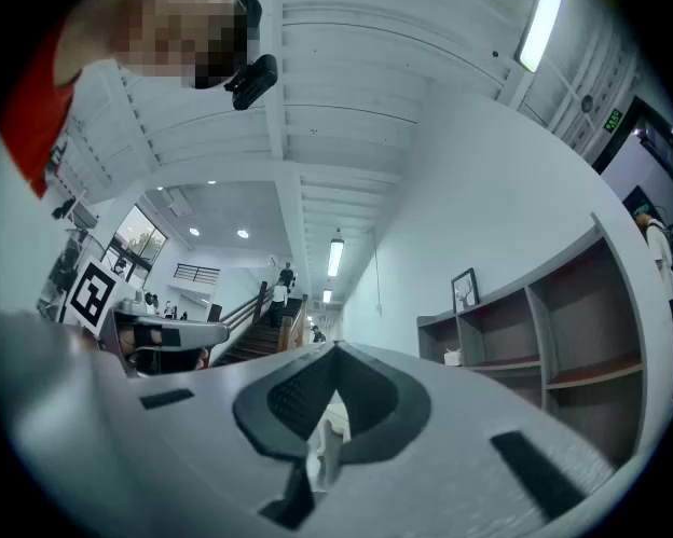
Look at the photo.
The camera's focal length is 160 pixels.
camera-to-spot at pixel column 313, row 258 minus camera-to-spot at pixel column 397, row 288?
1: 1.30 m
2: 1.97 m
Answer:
2
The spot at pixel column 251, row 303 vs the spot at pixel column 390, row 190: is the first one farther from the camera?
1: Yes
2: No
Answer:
1
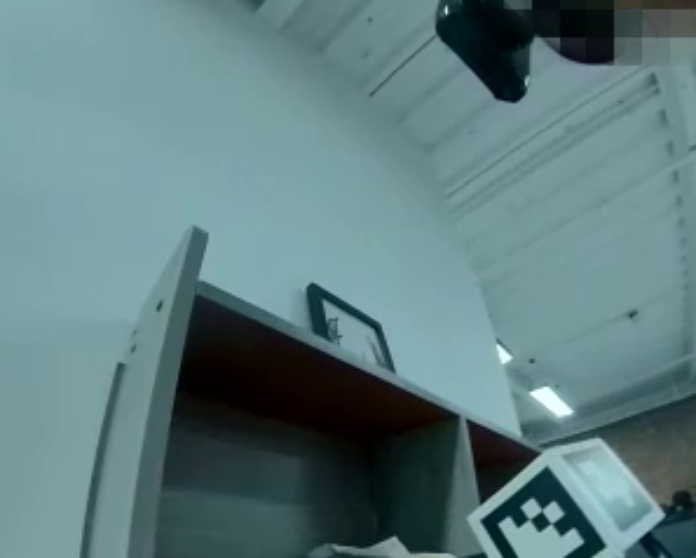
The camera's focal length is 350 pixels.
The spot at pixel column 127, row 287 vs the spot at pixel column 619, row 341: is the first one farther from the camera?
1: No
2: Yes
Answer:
1
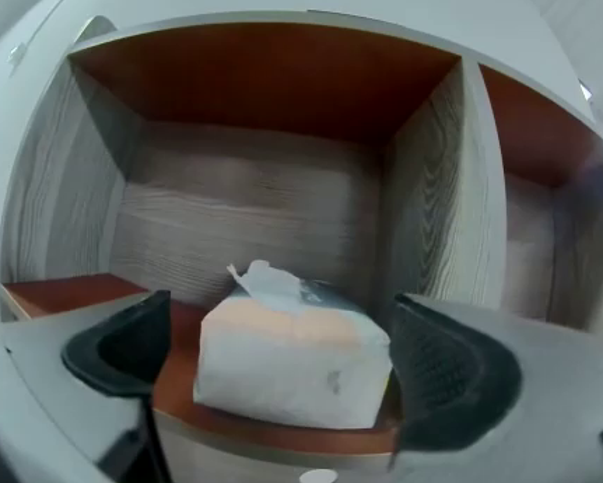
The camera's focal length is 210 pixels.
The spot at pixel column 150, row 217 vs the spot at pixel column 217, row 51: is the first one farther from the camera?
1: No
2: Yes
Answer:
2
